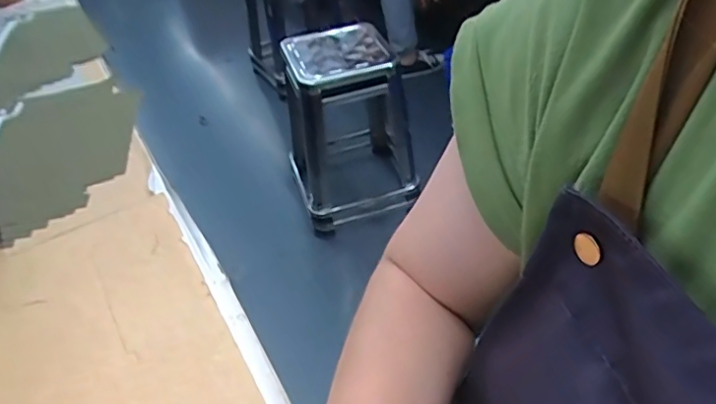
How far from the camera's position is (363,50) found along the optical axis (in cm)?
158.7

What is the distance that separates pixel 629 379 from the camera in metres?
0.19

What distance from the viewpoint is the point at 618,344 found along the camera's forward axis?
0.19 m

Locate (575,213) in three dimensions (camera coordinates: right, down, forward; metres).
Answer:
(0.075, 0.004, 0.194)

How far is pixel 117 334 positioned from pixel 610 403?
59.8 cm

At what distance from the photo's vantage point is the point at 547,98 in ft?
0.72

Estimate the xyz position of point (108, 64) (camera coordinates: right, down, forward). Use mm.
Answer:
(-502, -277, 1161)

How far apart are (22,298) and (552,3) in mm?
709

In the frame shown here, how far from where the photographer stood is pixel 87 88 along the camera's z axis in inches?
42.66

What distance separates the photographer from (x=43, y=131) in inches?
44.78

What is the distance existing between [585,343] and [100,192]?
0.78 meters

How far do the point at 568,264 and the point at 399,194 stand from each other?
1531 millimetres

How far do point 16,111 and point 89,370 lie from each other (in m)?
0.62

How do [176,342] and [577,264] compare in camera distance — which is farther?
[176,342]

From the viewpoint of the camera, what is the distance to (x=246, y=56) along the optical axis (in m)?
2.60

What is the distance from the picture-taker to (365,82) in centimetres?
147.4

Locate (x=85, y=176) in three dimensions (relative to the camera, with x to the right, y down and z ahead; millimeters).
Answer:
(-644, -59, 1359)

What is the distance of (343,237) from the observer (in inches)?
69.89

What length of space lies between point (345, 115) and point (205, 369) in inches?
45.46

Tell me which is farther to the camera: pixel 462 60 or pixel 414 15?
pixel 414 15

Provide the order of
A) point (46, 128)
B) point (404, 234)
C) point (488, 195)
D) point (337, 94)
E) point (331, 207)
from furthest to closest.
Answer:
point (331, 207) → point (337, 94) → point (46, 128) → point (404, 234) → point (488, 195)

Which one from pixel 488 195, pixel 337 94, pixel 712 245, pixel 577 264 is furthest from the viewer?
pixel 337 94

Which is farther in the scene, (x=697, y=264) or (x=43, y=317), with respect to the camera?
(x=43, y=317)
